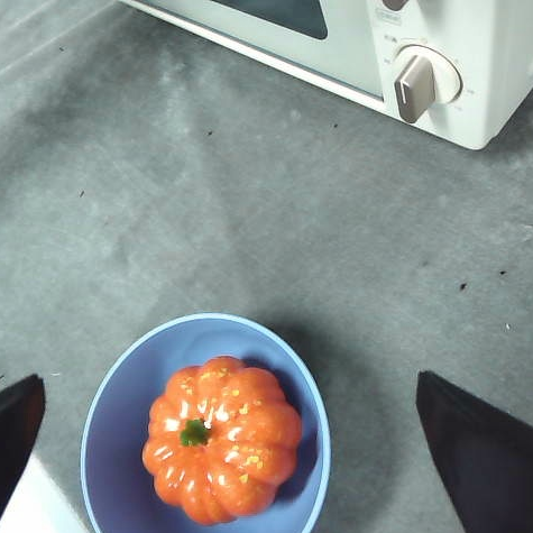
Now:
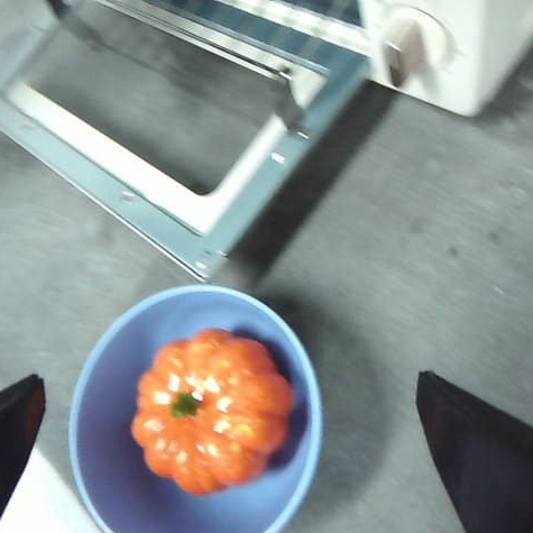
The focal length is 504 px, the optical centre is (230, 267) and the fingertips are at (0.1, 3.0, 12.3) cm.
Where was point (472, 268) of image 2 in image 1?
[482, 304]
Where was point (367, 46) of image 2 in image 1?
[378, 80]
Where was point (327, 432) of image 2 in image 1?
[336, 465]
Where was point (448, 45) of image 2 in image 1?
[458, 82]
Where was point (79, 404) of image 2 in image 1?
[90, 429]
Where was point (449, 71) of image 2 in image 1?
[459, 107]
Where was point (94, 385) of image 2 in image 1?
[106, 410]
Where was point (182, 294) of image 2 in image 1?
[194, 321]
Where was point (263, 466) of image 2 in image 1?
[271, 498]
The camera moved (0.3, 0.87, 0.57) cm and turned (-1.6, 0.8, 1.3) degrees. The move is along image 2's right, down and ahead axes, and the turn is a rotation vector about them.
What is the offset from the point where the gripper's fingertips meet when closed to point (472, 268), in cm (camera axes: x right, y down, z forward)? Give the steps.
Same point in image 1: (482, 304)
Lens distortion: small
With the camera's turn undone = (482, 304) rotated by (1.6, -0.8, -1.3) degrees = (474, 284)
Parallax in y = 284 − 268 = 16 px
Pixels from centre = 284 − 267 = 17 px
Depth = (focal length × move down − pixels from centre × move ahead) ÷ parallax = (504 × 0.87 − 17 × 0.57) ÷ 16 = (438.48 − 9.69) ÷ 16 = 428.79 ÷ 16 = 26.8 cm
Right of the camera = (x − centre x) × depth ÷ focal length = (472 − 230) × 26.8 ÷ 504 = 12.9 cm
Down from the camera = (y − centre y) × depth ÷ focal length = (268 − 267) × 26.8 ÷ 504 = 0.1 cm
Offset = (right, down, depth) − fingertips = (12.9, 0.1, 26.8) − (0.1, 3.0, 12.3) = (12.8, -2.9, 14.5) cm
Would closing now pinch that exact spot? no
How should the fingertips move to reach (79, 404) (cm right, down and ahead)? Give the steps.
Same point in image 1: (90, 429)
Lens distortion: small
With the camera's turn undone = (90, 429) rotated by (1.6, -0.8, -1.3) degrees = (87, 417)
Parallax in y = 417 − 404 = 13 px
Pixels from centre = 417 − 267 = 150 px
Depth = (focal length × move down − pixels from centre × move ahead) ÷ parallax = (504 × 0.87 − 150 × 0.57) ÷ 13 = (438.48 − 85.5) ÷ 13 = 352.98 ÷ 13 = 27.2 cm
Right of the camera = (x − centre x) × depth ÷ focal length = (79 − 230) × 27.2 ÷ 504 = -8.1 cm
Down from the camera = (y − centre y) × depth ÷ focal length = (404 − 267) × 27.2 ÷ 504 = 7.4 cm
Offset = (right, down, depth) − fingertips = (-8.1, 7.4, 27.2) − (0.1, 3.0, 12.3) = (-8.2, 4.4, 14.9) cm
Would closing now pinch that exact spot? no
